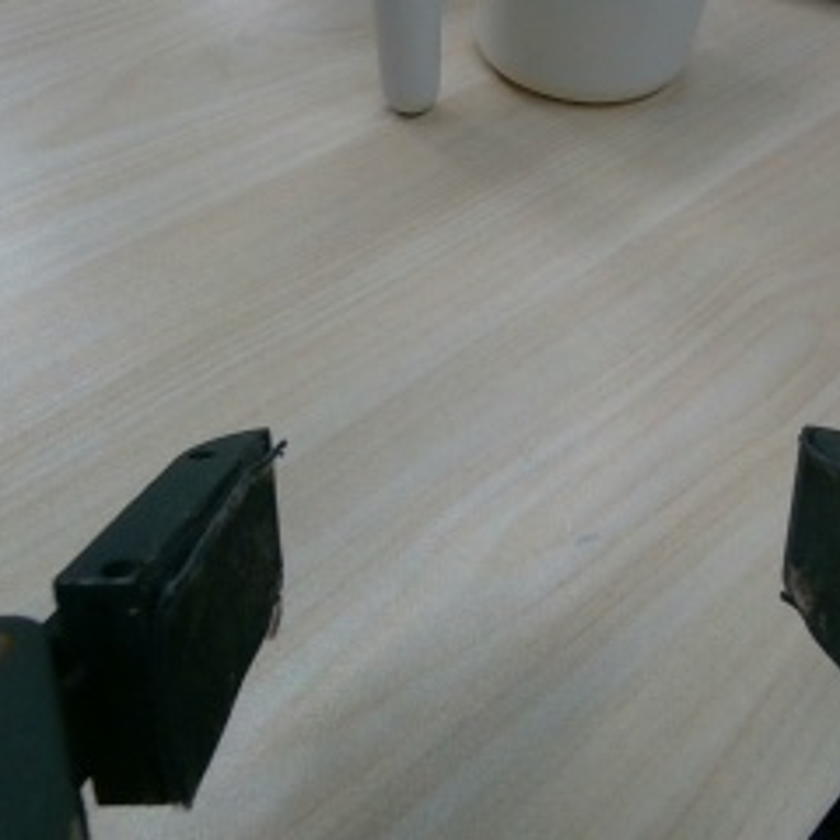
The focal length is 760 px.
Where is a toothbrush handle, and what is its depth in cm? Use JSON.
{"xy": [418, 89], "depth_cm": 21.8}
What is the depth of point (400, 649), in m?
0.13
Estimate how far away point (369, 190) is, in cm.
20.6
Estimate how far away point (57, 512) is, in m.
0.14
